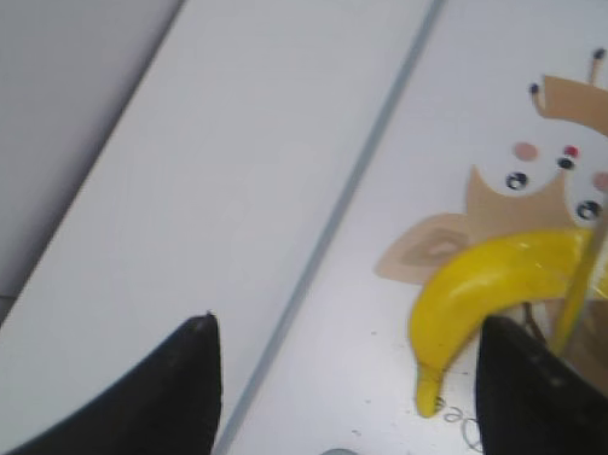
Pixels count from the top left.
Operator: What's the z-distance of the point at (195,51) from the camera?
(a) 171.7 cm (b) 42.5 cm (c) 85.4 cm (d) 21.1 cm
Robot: b
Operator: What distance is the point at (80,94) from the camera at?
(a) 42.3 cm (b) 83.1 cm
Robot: a
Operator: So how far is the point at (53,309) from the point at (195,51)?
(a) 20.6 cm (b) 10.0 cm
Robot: a
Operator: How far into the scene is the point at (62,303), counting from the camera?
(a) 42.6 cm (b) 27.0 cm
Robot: a
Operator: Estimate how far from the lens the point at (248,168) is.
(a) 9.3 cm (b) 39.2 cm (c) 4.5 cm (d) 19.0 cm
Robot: b
